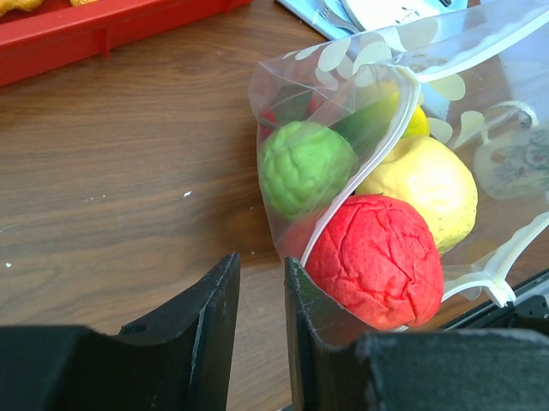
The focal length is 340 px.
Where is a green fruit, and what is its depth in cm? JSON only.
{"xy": [304, 167], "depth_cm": 22.3}
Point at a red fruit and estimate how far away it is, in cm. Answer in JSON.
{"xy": [373, 258], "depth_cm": 14.8}
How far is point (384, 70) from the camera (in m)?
0.17
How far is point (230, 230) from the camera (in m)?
0.34
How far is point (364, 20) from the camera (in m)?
0.47
